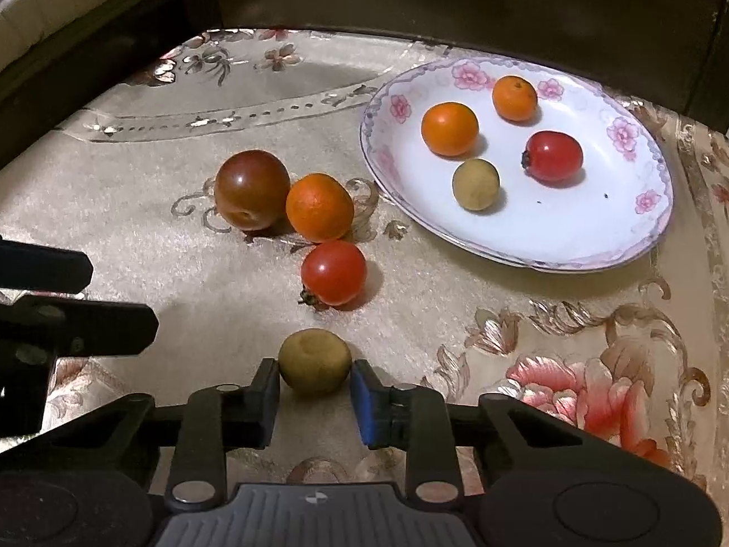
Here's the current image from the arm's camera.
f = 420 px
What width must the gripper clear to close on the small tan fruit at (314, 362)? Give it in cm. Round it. 3
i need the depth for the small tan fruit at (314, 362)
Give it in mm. 139
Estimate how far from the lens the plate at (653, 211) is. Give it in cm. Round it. 16
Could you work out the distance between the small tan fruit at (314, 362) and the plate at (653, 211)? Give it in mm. 183
